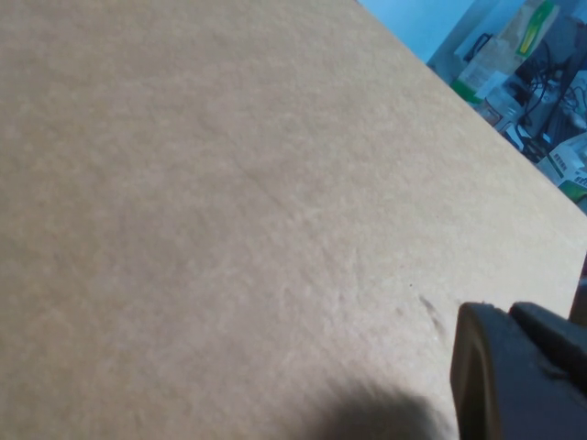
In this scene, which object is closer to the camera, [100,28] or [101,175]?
[101,175]

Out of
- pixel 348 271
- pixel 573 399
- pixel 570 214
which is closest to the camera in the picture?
pixel 573 399

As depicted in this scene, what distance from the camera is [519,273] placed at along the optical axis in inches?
6.87

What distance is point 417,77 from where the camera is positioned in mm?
232

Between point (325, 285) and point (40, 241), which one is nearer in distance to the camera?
point (40, 241)

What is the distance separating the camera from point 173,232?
110 mm

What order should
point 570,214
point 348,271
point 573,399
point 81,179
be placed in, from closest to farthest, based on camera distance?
point 573,399, point 81,179, point 348,271, point 570,214

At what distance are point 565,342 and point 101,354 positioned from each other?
76mm

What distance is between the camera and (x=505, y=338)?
97 millimetres

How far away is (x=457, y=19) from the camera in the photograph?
110.4cm

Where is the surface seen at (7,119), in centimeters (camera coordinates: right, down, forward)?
(-5.4, -2.0, 10.5)

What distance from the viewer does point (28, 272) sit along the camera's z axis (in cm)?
8.9

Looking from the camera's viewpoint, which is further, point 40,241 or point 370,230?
point 370,230

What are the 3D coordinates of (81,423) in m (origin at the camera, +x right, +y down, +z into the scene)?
(-0.030, 0.028, 0.079)

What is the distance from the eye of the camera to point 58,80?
119 mm

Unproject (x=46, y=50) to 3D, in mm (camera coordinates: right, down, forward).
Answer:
(-54, -38, 122)

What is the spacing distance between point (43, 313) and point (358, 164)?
0.101 m

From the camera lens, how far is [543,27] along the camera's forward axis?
114.6cm

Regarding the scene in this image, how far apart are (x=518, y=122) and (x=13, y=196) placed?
3.875ft

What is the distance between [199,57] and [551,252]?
13.5 centimetres

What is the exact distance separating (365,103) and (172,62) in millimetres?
72

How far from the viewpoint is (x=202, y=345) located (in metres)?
0.098

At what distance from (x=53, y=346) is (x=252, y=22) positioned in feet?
0.434
